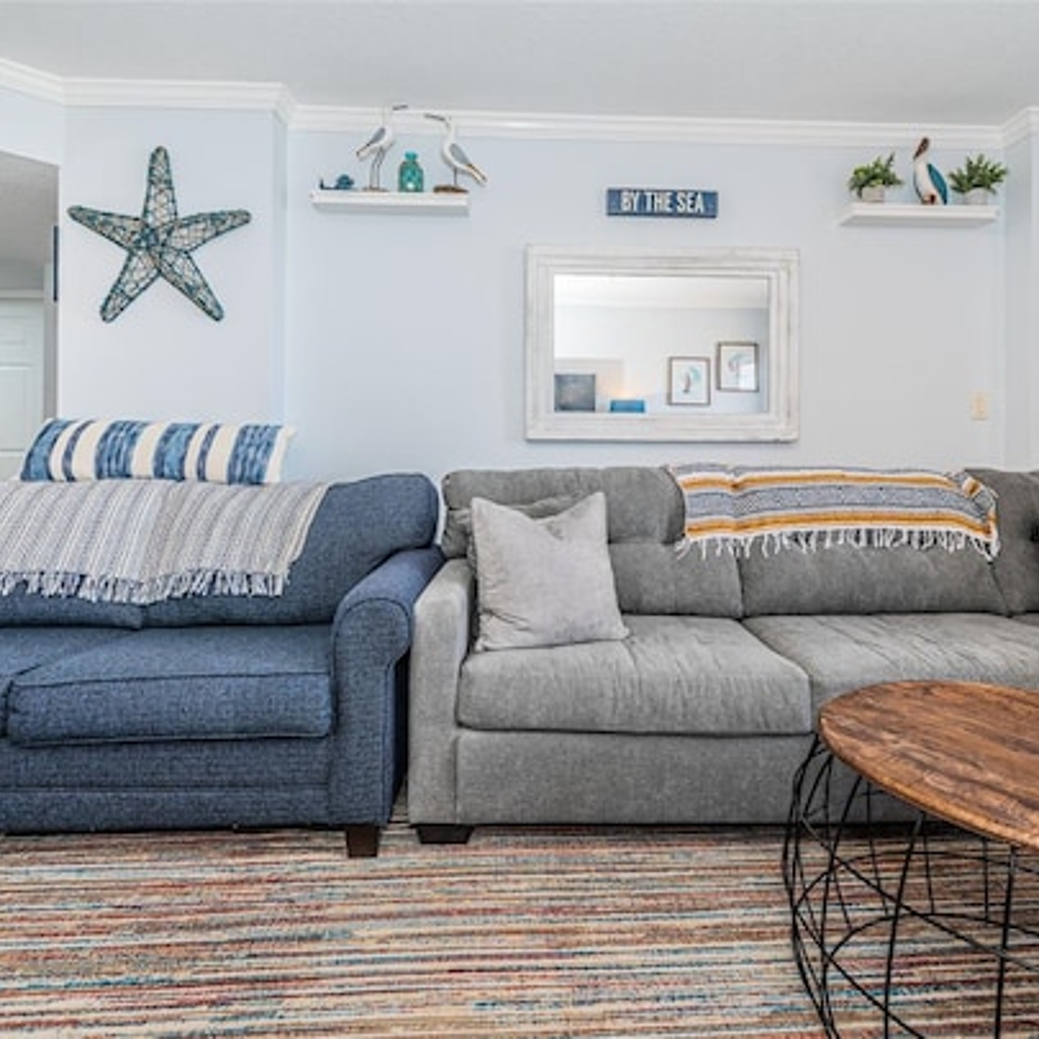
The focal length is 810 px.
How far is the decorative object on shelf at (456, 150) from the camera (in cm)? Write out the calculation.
Edges: (430, 112), (476, 186)
Physical size ~ 33.7 cm
Size in the image = sqrt((476 - 430)**2 + (186 - 112)**2) = 87 px
Depth = focal length * physical size / size in the image = 810 * 33.7 / 87 = 313.8 cm
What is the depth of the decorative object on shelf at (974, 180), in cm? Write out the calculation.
Edges: (947, 172), (1008, 172)
Physical size ~ 24.4 cm
Size in the image = 1008 - 947 = 61 px
Depth = focal length * physical size / size in the image = 810 * 24.4 / 61 = 324.0 cm
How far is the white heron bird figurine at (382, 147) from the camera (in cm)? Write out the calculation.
Edges: (391, 106), (367, 191)
Physical size ~ 33.9 cm
Size in the image = sqrt((391 - 367)**2 + (191 - 106)**2) = 88 px
Depth = focal length * physical size / size in the image = 810 * 33.9 / 88 = 312.0 cm
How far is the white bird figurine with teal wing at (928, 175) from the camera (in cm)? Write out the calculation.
Edges: (920, 139), (945, 205)
Physical size ~ 28.3 cm
Size in the image = sqrt((945 - 920)**2 + (205 - 139)**2) = 71 px
Depth = focal length * physical size / size in the image = 810 * 28.3 / 71 = 322.9 cm
